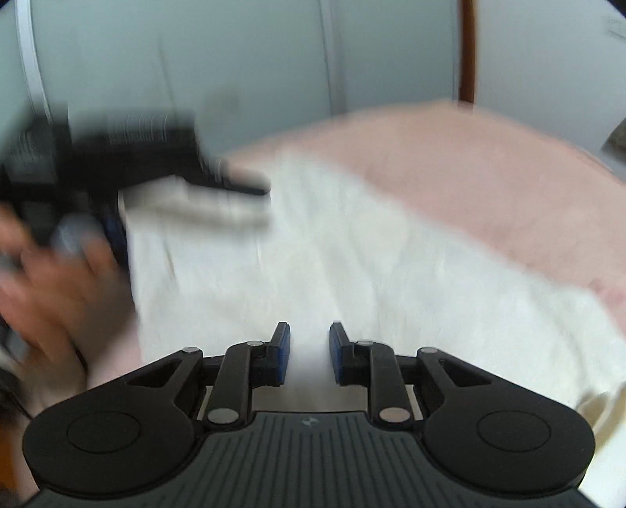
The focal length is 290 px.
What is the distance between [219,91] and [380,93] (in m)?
0.595

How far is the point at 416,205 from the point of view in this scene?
10.63 inches

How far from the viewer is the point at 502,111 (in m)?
1.044

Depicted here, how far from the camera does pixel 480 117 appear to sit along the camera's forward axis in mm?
475

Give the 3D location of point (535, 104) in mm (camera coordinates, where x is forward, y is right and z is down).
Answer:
(876, 1006, -728)

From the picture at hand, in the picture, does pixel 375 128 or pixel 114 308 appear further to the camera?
pixel 375 128

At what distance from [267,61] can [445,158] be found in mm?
577

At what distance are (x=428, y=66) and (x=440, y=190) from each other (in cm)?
108.5

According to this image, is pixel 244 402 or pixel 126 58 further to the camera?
pixel 126 58

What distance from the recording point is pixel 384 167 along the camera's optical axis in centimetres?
32.9

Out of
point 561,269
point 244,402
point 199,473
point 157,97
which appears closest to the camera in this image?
point 199,473

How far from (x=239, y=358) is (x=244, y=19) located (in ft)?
2.631

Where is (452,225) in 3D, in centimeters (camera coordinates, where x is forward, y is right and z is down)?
(24.3, 12.6, -3.7)

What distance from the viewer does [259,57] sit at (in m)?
0.613

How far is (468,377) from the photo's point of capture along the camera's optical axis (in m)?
0.073

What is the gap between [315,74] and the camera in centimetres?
72.9

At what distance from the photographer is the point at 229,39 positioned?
54.4cm

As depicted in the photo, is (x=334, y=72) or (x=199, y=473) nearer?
(x=199, y=473)

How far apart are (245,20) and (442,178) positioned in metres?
0.652

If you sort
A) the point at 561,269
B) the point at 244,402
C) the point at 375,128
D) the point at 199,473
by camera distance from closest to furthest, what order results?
the point at 199,473 < the point at 244,402 < the point at 561,269 < the point at 375,128

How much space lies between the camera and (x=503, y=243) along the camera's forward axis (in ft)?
0.725

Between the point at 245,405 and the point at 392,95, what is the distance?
1.165 meters

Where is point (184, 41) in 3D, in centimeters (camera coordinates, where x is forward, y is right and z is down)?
(49.0, -30.3, -53.3)
